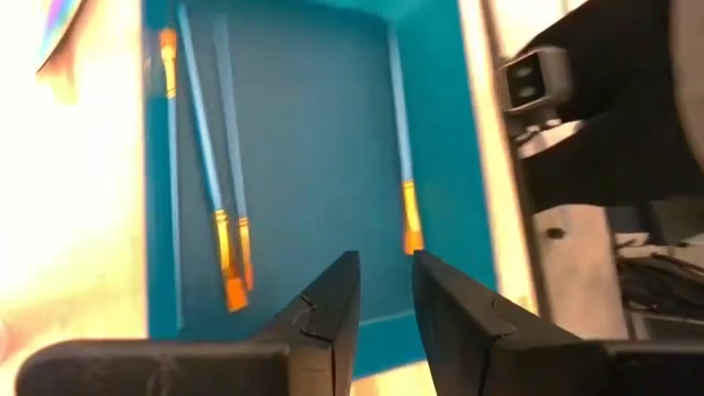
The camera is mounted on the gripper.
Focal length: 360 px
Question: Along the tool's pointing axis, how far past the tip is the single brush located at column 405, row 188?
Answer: Close to 15.9cm.

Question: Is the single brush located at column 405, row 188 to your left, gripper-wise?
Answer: no

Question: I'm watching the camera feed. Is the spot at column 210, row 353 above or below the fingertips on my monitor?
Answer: The spot at column 210, row 353 appears below the fingertips in the picture.

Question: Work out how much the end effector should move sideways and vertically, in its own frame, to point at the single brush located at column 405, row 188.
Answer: The gripper should go 2.7cm right and 2.7cm down.

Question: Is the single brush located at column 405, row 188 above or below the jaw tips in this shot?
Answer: The single brush located at column 405, row 188 appears above the jaw tips in the shot.

